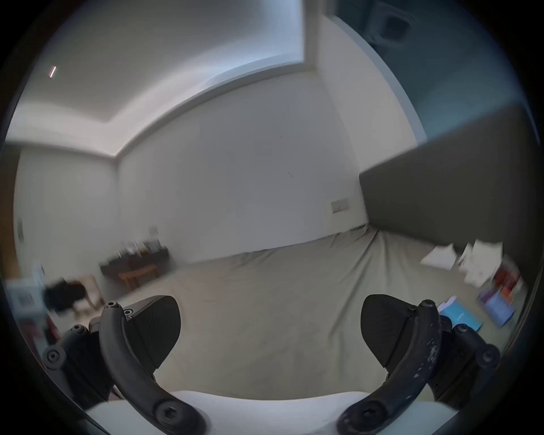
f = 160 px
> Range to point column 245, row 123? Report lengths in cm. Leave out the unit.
149.4
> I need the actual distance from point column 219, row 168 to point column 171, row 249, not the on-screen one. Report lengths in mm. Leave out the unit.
1130
